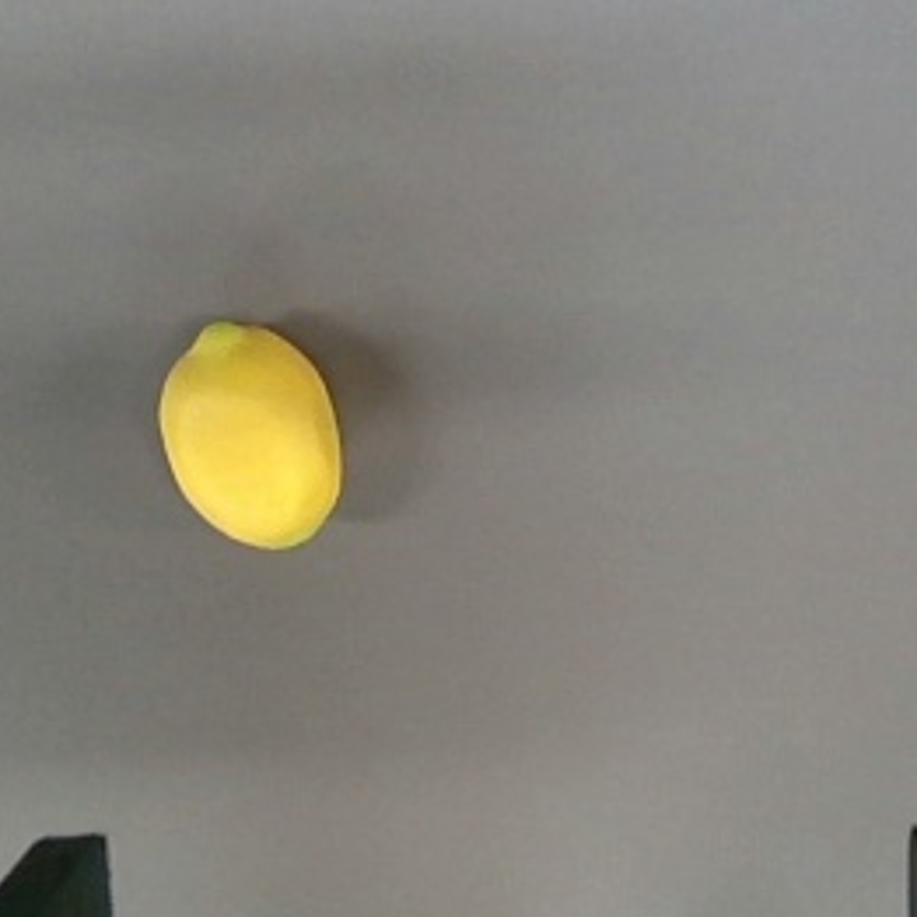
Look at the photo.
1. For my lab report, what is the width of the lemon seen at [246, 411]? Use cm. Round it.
Close to 6 centimeters.
